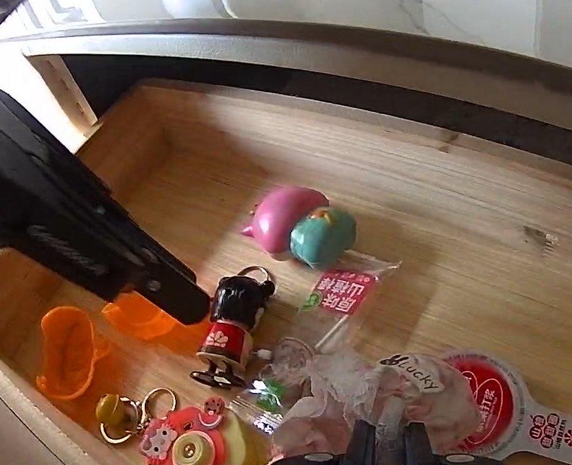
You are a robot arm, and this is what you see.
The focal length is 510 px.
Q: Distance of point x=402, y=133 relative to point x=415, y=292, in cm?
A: approx. 9.3 centimetres
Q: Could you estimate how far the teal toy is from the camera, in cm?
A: approx. 30.1 centimetres
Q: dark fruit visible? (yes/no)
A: no
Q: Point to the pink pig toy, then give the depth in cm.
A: x=278, y=216, 31.7 centimetres
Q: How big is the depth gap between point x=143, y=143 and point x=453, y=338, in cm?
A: approx. 15.7 centimetres
